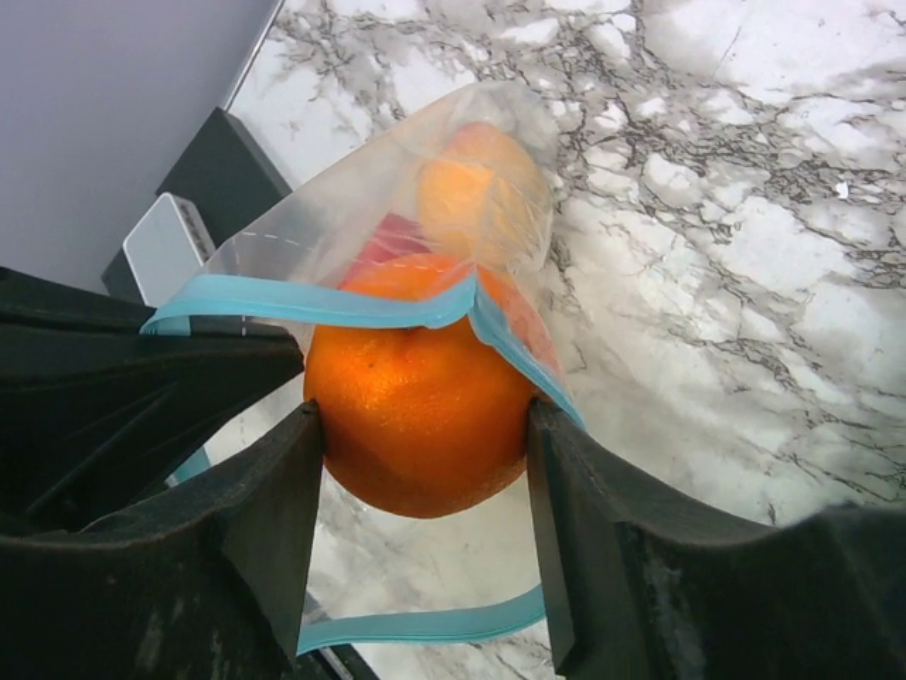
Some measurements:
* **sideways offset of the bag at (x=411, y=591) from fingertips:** Left by 25 mm.
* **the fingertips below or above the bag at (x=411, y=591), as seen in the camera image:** Above.
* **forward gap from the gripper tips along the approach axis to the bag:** 30 mm.
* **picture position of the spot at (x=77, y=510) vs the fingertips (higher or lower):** Lower.
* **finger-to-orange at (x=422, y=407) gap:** 18 mm.
